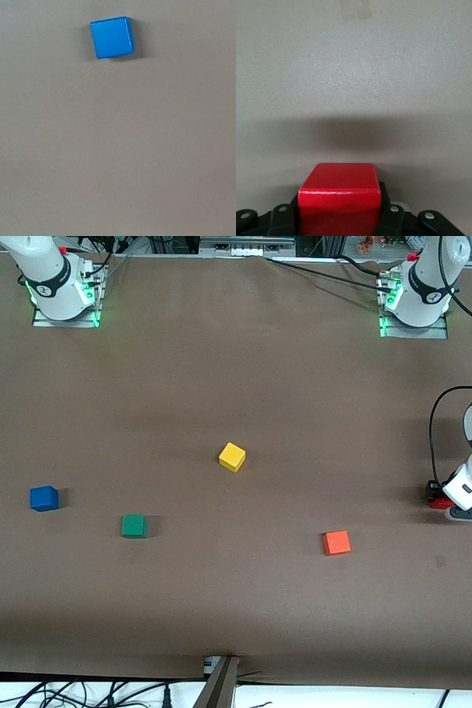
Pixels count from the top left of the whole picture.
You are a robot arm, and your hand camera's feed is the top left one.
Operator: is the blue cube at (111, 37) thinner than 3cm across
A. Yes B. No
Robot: B.
